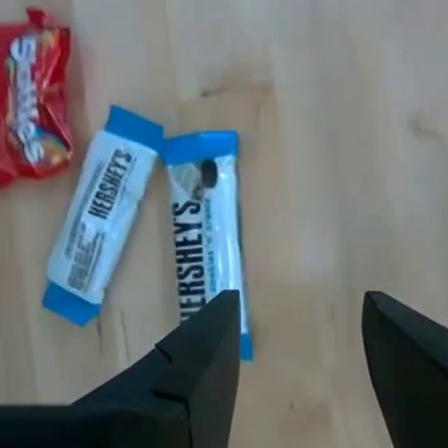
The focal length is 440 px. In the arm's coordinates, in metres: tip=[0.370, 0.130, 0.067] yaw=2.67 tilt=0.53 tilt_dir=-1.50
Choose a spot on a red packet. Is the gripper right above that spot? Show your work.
Red packet: at (11, 98)
Spot straight below the gripper: (348, 302)
Gap right in the picture ≈ -0.147 m
Gap up in the picture ≈ 0.090 m
Picture right, in the arm's axes = (cos(yaw), sin(yaw)) = (cos(2.67), sin(2.67)) = (-0.891, 0.454)
Picture up, in the arm's axes = (-sin(yaw), cos(yaw)) = (-0.454, -0.891)
Move = gap right · picture right + gap up · picture up = -0.147 · (-0.891, 0.454) + 0.090 · (-0.454, -0.891) = (0.090, -0.147) m
New position = tip + move = (0.370, 0.130) + (0.090, -0.147) = (0.460, -0.017) m
Distance to move = √(0.090² + (-0.147)²) = 0.172 m
Lined up (within 0.02 m)? 0.172 ≥ 0.02, so no
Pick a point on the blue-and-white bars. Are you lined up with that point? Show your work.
Blue-and-white bars: at (103, 217)
Spot straight below the gripper: (348, 302)
Gap right in the picture ≈ -0.101 m
Gap up in the picture ≈ 0.035 m
Picture right, in the arm's axes = (cos(yaw), sin(yaw)) = (cos(2.67), sin(2.67)) = (-0.891, 0.454)
Picture up, in the arm's axes = (-sin(yaw), cos(yaw)) = (-0.454, -0.891)
Move = gap right · picture right + gap up · picture up = -0.101 · (-0.891, 0.454) + 0.035 · (-0.454, -0.891) = (0.074, -0.077) m
New position = tip + move = (0.370, 0.130) + (0.074, -0.077) = (0.444, 0.053) m
Distance to move = √(0.074² + (-0.077)²) = 0.107 m
Lined up (within 0.02 m)? 0.107 ≥ 0.02, so no
